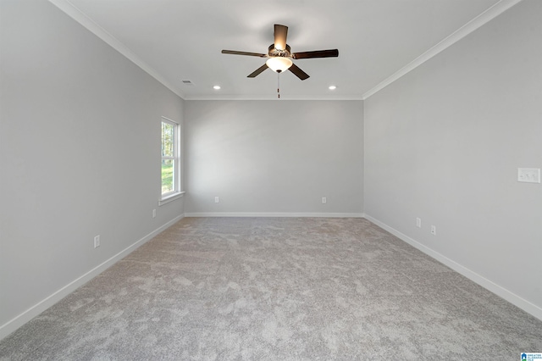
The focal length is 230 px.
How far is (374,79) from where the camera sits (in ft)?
12.8

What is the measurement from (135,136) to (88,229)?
4.46ft

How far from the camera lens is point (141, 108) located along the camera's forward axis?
10.8ft

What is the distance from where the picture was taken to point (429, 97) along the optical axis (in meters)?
2.94

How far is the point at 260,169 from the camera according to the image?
5.00 m

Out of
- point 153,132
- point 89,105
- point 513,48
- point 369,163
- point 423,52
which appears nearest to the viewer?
point 513,48

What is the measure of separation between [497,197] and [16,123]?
390 cm

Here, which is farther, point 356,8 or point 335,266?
point 335,266

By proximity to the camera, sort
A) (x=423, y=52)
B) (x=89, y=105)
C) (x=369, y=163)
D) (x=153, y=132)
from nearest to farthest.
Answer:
(x=89, y=105), (x=423, y=52), (x=153, y=132), (x=369, y=163)

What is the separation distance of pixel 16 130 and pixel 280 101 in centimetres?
410

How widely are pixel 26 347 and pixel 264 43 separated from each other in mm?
3284

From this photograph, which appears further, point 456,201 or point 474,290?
point 456,201

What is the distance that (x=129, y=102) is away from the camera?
2.99 m

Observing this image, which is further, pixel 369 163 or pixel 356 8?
pixel 369 163

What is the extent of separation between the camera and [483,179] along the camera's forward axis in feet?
7.25

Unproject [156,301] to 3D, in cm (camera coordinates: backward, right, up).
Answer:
(-195, -97, -102)

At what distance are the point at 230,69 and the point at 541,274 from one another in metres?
3.95

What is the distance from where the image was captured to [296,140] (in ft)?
16.4

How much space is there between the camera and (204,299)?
1983mm

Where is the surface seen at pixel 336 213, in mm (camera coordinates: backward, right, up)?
(-5031, 1430, -729)

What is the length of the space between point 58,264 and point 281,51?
2.82 m

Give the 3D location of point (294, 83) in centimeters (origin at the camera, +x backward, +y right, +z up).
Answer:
(-408, 41, 171)

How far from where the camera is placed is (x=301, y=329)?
1.62m
